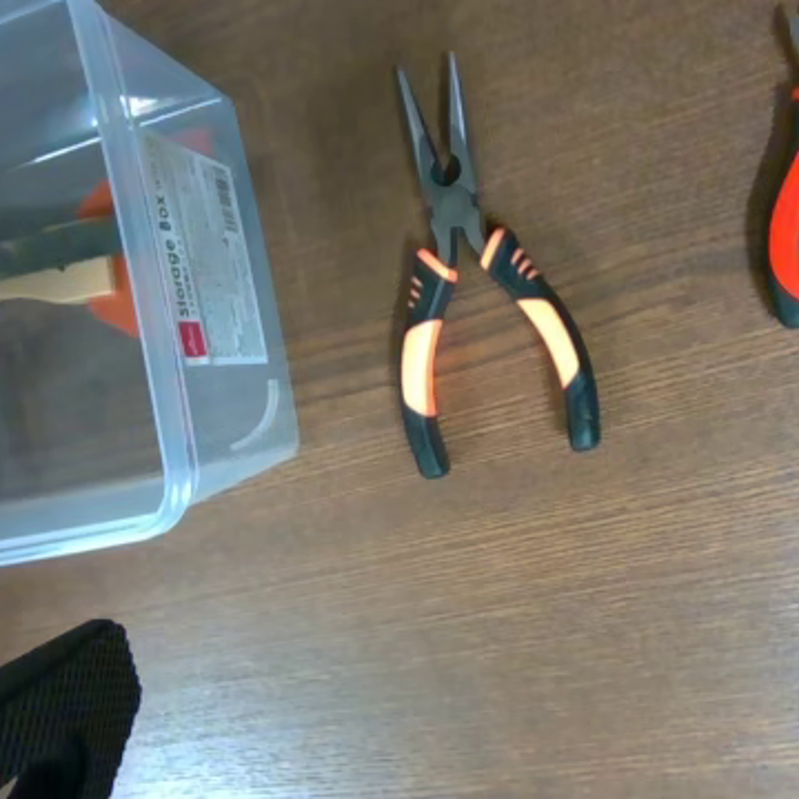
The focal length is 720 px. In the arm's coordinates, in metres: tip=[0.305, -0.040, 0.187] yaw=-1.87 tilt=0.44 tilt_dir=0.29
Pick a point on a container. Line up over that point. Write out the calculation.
Container: pixel (12, 433)
Spot straight below the gripper: (605, 454)
Gap right in the image ≈ -0.296 m
Gap up in the image ≈ -0.002 m
Image right, in the arm's axes = (cos(yaw), sin(yaw)) = (cos(-1.87), sin(-1.87)) = (-0.295, -0.956)
Image up, in the arm's axes = (-sin(yaw), cos(yaw)) = (0.956, -0.295)
Move = gap right × image right + gap up × image up = -0.296 × (-0.295, -0.956) + (-0.002) × (0.956, -0.295) = (0.085, 0.284) m
Target = tip + move = (0.305, -0.040) + (0.085, 0.284) = (0.390, 0.244) m
Distance to move = √(0.085² + 0.284²) = 0.296 m
Lined up before the move (within 0.02 m)? 0.296 ≥ 0.02, so no
